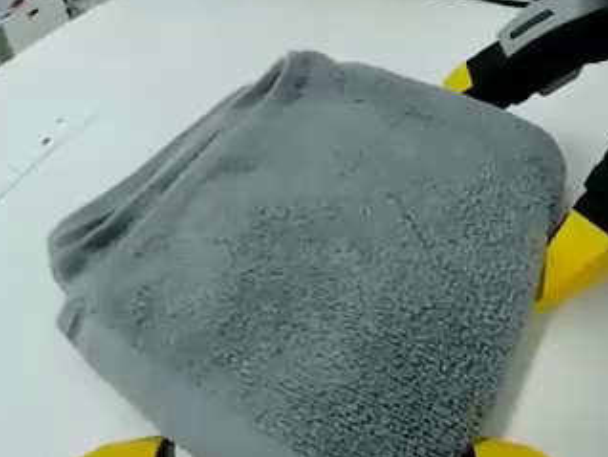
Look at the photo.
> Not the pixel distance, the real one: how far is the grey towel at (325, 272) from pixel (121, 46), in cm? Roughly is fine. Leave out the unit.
48
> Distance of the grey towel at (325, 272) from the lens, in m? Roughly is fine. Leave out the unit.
0.12
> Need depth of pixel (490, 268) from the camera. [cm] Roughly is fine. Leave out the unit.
12
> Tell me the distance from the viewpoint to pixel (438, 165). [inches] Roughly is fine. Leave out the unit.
6
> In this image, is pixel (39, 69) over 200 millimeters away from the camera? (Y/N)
Y
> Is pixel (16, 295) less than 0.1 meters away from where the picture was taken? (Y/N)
N
